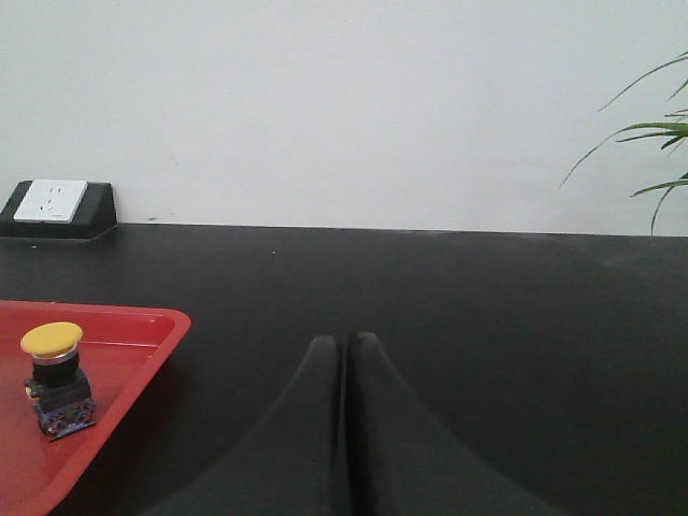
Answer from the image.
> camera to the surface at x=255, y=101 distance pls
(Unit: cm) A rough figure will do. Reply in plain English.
The distance between the lens and the surface at x=255, y=101 is 83 cm.
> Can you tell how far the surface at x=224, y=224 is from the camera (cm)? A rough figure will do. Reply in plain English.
The surface at x=224, y=224 is at a depth of 90 cm.
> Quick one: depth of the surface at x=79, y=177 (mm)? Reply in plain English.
In camera coordinates, the surface at x=79, y=177 has a depth of 881 mm.
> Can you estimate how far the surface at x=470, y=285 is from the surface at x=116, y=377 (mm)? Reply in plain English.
In the real scene, the surface at x=116, y=377 and the surface at x=470, y=285 are separated by 418 mm, point to point.
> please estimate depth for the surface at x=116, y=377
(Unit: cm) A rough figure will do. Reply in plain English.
Relative to the camera, the surface at x=116, y=377 sits at a depth of 46 cm.
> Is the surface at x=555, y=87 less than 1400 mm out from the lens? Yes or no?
yes
